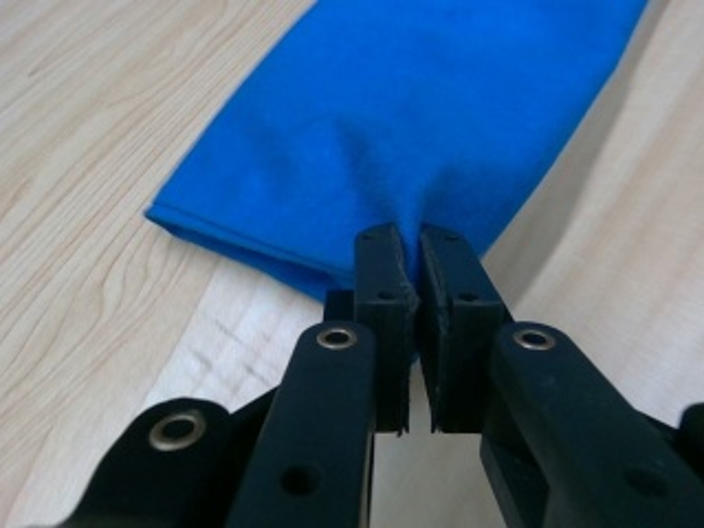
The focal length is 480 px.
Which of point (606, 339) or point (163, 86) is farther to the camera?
point (163, 86)

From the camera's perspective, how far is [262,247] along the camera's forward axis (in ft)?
0.48

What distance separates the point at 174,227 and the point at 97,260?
0.101ft

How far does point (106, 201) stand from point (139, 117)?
0.140ft

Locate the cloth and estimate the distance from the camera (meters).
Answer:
(397, 122), 0.164 meters

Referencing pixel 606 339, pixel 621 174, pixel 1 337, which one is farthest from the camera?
pixel 1 337

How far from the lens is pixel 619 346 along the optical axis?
0.12 metres

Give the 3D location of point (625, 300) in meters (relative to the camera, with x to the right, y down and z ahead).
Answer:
(0.071, 0.009, 0.120)

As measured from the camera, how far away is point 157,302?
0.504ft

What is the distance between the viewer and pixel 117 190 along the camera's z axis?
0.18m

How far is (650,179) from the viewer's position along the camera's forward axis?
0.14m

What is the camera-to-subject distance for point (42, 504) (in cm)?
13.0

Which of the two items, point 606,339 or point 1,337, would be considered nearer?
point 606,339

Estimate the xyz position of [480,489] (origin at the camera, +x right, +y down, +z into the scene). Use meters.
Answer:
(0.029, 0.052, 0.108)

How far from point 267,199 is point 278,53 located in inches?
2.85

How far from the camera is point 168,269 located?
0.520 feet

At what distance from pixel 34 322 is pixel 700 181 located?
0.692 feet

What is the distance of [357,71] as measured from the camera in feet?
0.59
